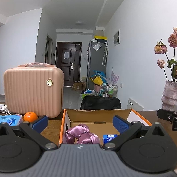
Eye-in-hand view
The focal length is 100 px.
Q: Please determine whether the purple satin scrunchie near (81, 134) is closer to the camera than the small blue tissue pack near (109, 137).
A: Yep.
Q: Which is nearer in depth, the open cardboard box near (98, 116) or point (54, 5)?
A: The open cardboard box near (98, 116).
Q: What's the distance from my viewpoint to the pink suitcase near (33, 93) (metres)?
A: About 0.395 metres.
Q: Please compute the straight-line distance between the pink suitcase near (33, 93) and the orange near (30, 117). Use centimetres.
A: About 10.3 centimetres.
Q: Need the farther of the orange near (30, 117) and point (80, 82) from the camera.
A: Point (80, 82).
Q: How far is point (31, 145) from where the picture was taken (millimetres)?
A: About 51 millimetres.
